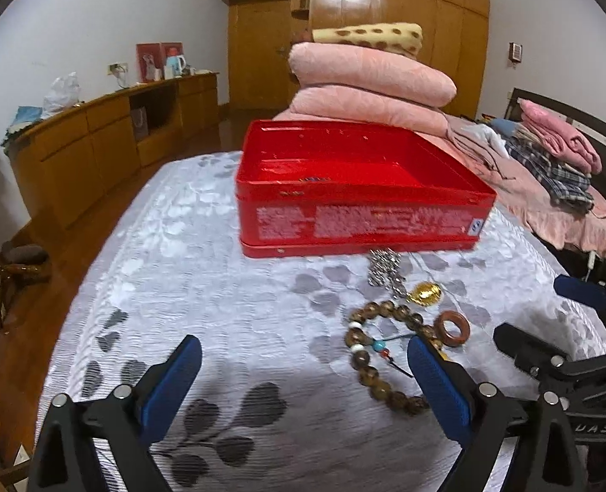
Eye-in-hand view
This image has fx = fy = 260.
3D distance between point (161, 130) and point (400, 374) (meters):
2.183
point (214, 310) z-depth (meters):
0.169
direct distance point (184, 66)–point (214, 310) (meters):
2.480
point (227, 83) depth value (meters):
3.295
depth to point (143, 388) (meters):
0.063
